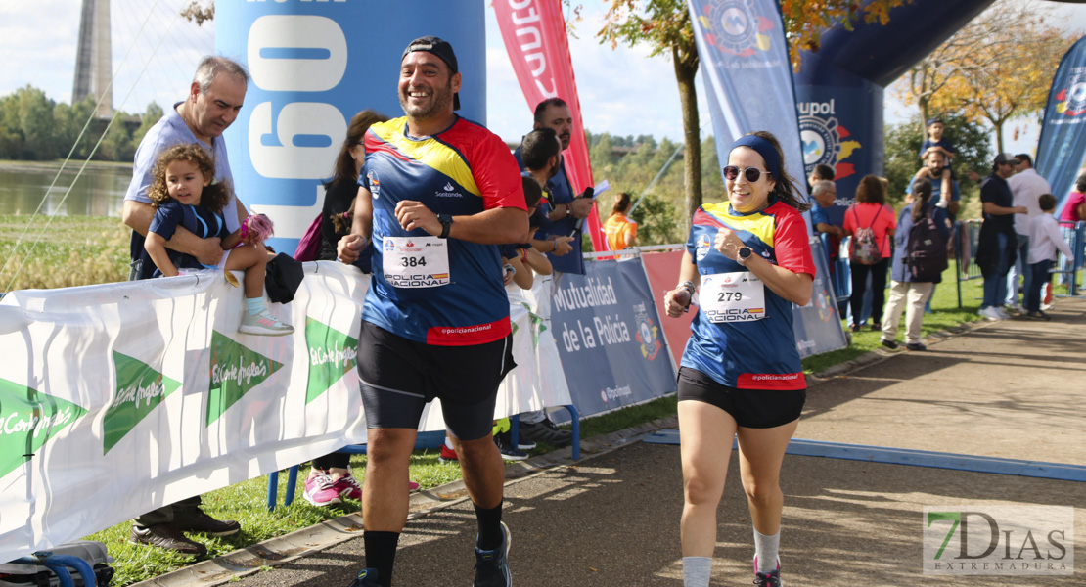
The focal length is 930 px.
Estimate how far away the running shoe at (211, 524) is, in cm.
441.8
